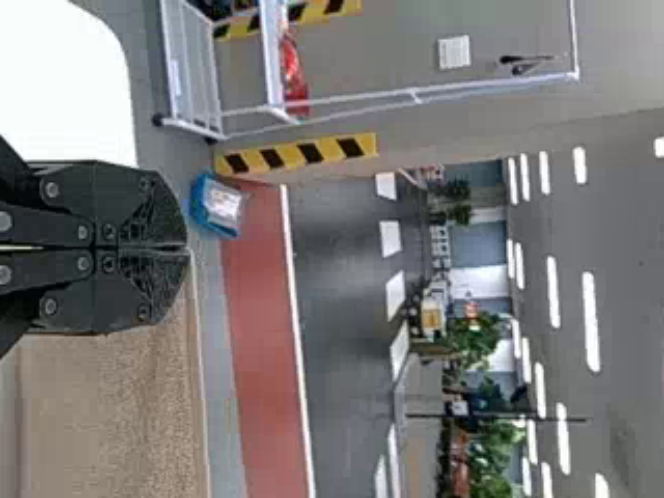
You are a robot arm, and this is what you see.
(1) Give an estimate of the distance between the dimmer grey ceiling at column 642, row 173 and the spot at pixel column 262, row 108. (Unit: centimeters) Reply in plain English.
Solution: The 3D distance between the dimmer grey ceiling at column 642, row 173 and the spot at pixel column 262, row 108 comes to 366 centimetres.
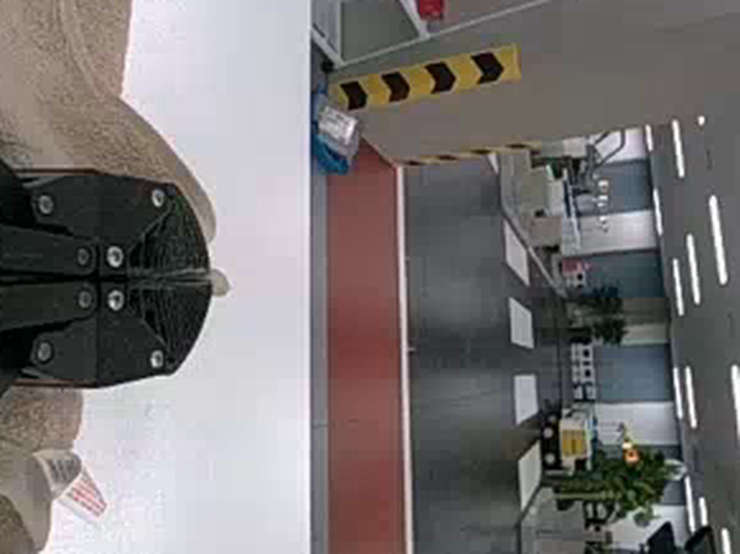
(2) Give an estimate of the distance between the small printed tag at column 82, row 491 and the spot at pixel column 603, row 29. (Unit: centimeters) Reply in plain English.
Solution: The 3D distance between the small printed tag at column 82, row 491 and the spot at pixel column 603, row 29 comes to 216 centimetres.
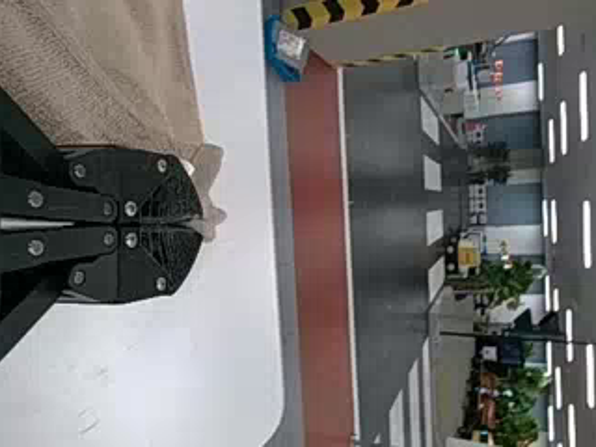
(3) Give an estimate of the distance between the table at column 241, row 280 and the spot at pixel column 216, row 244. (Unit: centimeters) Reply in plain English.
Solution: The 3D distance between the table at column 241, row 280 and the spot at pixel column 216, row 244 comes to 6 centimetres.
